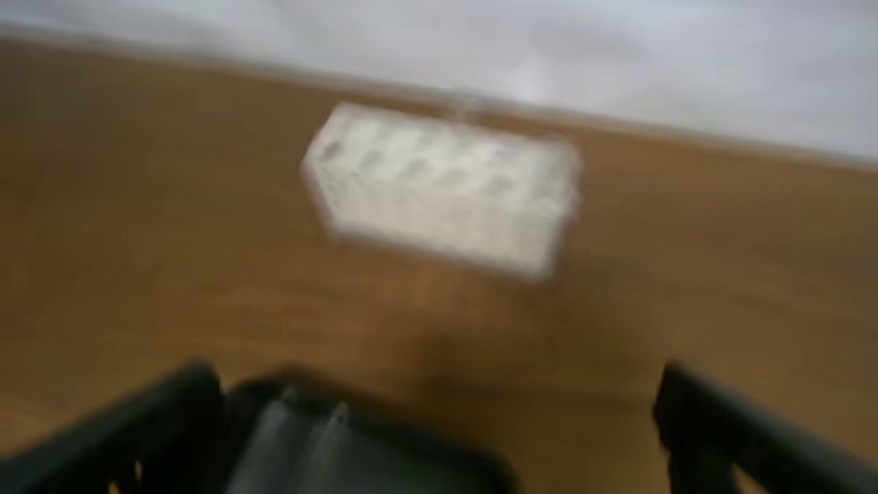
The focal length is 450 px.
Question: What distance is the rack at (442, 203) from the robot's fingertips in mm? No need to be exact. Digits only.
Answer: 225

